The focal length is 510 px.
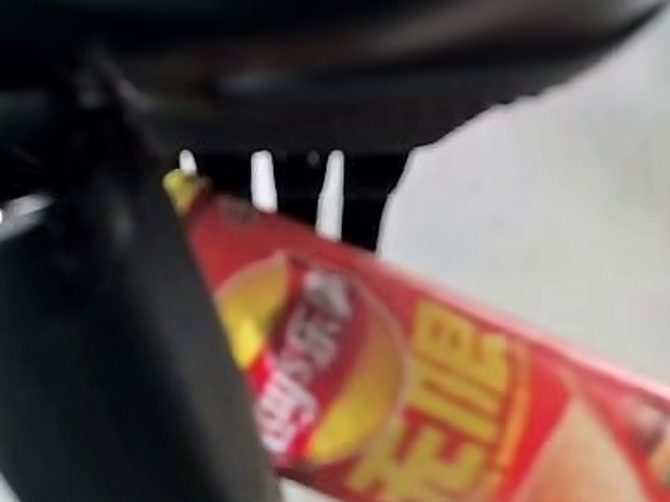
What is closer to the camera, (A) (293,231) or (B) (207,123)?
(B) (207,123)

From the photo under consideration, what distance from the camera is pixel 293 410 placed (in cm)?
9.1

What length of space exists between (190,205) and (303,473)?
0.180ft

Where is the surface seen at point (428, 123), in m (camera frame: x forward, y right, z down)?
(0.068, 0.012, -0.016)

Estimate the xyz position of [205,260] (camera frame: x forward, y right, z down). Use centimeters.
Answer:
(9.1, -2.3, 0.2)

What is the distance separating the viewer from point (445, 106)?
63mm

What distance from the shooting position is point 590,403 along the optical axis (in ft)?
0.326

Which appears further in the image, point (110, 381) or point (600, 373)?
point (600, 373)

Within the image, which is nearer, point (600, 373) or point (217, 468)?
point (217, 468)

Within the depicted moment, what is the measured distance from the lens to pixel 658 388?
0.107 metres

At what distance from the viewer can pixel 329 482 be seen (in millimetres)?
95

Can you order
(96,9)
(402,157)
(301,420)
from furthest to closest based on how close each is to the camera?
(402,157) → (301,420) → (96,9)

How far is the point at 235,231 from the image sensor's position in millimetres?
96

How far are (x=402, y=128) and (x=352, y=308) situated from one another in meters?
0.038

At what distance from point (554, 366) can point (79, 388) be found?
0.084 m

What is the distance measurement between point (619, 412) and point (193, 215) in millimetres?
87

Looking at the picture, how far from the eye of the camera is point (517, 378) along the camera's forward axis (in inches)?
3.84

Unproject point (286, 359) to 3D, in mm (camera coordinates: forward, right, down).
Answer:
(91, -9, 20)

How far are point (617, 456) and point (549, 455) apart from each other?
0.013m

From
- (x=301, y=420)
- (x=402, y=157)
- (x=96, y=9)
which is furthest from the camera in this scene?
(x=402, y=157)

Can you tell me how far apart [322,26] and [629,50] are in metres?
0.331

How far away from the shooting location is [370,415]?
0.092m

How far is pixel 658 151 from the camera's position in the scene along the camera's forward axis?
28.6 centimetres
